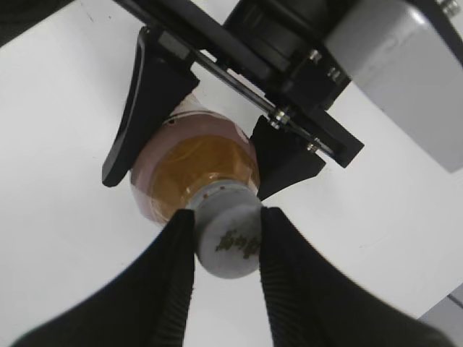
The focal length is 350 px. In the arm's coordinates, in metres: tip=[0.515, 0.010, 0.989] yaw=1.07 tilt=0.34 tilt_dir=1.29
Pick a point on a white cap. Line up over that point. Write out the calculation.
White cap: at (230, 241)
Going straight down, the gripper lands at: (229, 234)
Offset right in the image: about -0.001 m
Offset up in the image: about 0.000 m
Image right, in the arm's axes = (cos(yaw), sin(yaw)) = (cos(1.07), sin(1.07)) = (0.480, 0.877)
Image up, in the arm's axes = (-sin(yaw), cos(yaw)) = (-0.877, 0.480)
Move = offset right * image right + offset up * image up = -0.001 * (0.480, 0.877) + 0.000 * (-0.877, 0.480) = (0.000, -0.001) m
Goal = tip + move = (0.515, 0.010) + (0.000, -0.001) = (0.515, 0.009) m
Distance to move = sqrt(0.000^2 + (-0.001)^2) = 0.001 m
Lined up already (within 0.02 m)? 0.001 < 0.02, so yes
